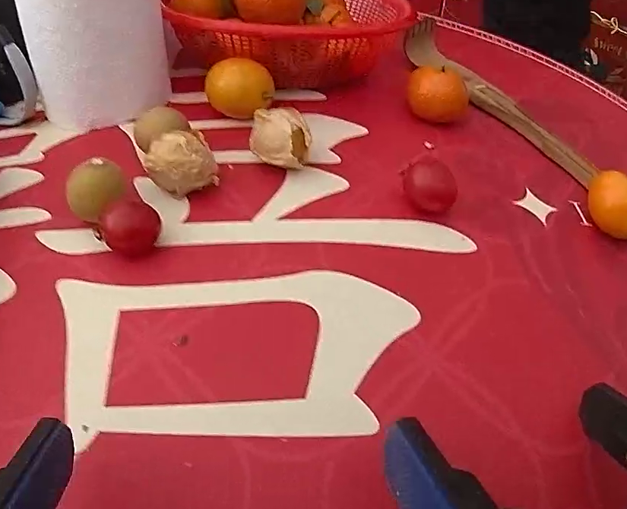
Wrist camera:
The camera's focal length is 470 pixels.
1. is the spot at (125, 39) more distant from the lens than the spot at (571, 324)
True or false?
true
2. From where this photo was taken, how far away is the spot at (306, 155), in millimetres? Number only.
230
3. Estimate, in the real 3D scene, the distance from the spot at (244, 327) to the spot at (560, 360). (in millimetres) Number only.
124
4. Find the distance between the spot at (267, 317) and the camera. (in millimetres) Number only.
161
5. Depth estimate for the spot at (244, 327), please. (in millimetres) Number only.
158
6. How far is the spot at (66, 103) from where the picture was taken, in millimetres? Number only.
221
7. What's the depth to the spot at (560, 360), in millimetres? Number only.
163
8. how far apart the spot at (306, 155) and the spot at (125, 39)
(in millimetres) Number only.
113
